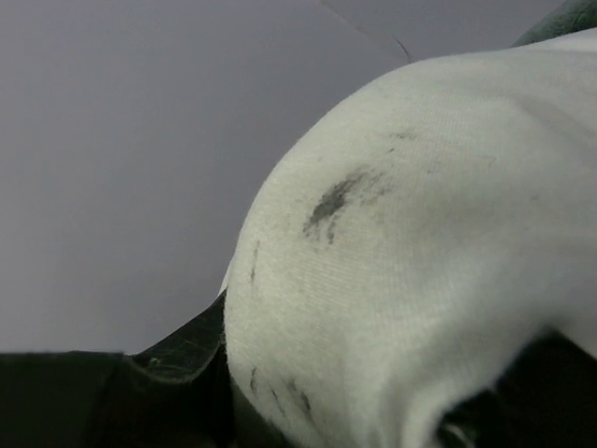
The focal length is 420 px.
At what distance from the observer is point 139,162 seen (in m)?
0.552

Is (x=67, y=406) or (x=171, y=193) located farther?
(x=171, y=193)

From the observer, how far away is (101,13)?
516mm

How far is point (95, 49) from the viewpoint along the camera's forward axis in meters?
0.516

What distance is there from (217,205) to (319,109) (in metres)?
0.218

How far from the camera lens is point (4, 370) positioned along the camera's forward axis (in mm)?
32

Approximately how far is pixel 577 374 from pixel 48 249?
1.945ft

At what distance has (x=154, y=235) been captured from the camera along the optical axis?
0.570 m

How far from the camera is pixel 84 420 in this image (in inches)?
1.17

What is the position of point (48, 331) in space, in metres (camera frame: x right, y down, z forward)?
(-0.322, 0.139, 0.527)

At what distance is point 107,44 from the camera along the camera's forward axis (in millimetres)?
521

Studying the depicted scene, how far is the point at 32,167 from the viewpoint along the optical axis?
19.85 inches

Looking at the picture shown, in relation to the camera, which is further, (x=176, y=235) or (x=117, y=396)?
(x=176, y=235)

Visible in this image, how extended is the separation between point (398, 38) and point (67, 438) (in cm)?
73.2

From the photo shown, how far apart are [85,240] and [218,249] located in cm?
17.9

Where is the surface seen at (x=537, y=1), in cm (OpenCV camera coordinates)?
(28.2, -26.2, 50.8)

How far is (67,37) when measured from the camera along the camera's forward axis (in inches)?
19.87

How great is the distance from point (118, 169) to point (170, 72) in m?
0.146

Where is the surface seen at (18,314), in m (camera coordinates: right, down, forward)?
(-0.351, 0.114, 0.511)

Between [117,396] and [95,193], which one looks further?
[95,193]

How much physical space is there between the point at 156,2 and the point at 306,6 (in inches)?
8.61
